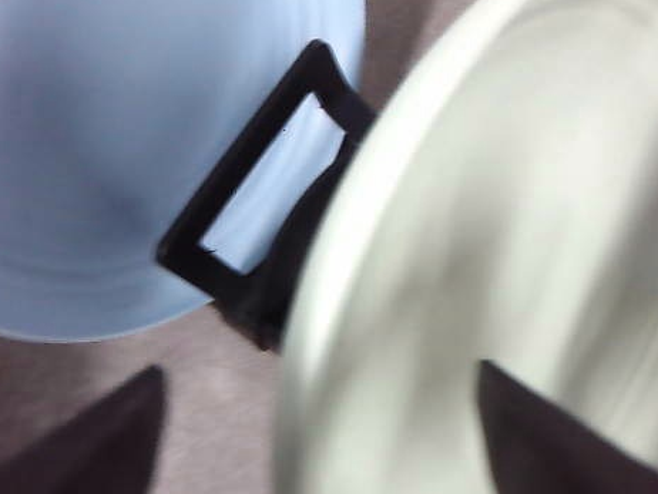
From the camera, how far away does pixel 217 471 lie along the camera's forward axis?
280 mm

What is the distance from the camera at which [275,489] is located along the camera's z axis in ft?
0.37

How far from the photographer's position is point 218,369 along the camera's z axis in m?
0.30

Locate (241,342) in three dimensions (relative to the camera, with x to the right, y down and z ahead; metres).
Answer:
(-0.040, 0.044, 0.298)

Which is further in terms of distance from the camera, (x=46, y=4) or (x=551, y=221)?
(x=46, y=4)

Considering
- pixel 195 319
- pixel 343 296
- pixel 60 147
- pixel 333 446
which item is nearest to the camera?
pixel 343 296

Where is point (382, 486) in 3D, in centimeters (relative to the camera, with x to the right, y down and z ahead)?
(1.2, 5.4, 14.7)

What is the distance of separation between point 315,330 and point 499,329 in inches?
3.54

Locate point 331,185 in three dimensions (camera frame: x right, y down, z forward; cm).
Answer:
(0.1, -2.8, 28.8)

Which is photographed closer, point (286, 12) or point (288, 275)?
point (286, 12)

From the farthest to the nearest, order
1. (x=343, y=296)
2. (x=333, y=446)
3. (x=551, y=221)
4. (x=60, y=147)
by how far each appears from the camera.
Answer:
(x=60, y=147), (x=551, y=221), (x=333, y=446), (x=343, y=296)

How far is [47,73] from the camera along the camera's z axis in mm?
217

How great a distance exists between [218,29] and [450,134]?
0.15 metres

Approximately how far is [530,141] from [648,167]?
2.22 inches

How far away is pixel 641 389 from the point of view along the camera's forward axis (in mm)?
220

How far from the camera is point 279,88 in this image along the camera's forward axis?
244 millimetres

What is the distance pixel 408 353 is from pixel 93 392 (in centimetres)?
21.3

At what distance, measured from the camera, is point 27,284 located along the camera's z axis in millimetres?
226

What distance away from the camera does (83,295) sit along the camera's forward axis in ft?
0.80

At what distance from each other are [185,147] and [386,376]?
159 mm

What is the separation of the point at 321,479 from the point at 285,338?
3.4 centimetres

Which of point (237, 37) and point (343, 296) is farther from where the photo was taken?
point (237, 37)

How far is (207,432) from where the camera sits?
0.29 meters
